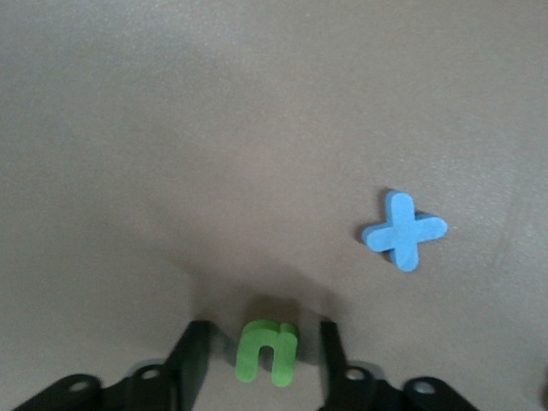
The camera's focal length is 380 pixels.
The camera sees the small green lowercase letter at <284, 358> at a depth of 5.6 inches.
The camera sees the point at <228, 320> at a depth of 5.9 inches.
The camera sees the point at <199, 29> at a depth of 5.3 inches.
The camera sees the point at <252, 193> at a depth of 5.6 inches.
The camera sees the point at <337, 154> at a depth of 5.5 inches.
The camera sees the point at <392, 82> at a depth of 5.3 inches.
